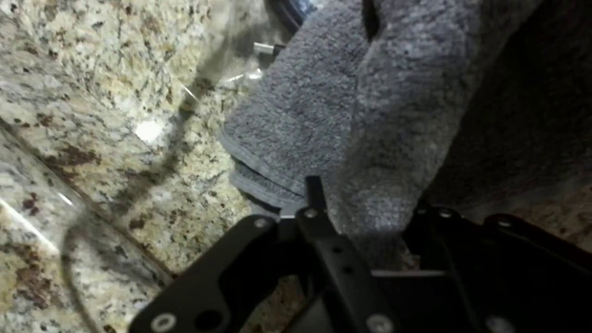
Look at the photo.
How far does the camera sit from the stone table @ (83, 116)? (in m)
0.233 meters.
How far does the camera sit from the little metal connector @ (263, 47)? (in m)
0.218 meters.
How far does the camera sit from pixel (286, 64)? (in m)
0.181 meters.
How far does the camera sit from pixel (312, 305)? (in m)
0.087 meters.
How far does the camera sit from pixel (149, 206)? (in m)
0.220 meters.
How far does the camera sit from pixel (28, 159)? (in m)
0.168 meters.
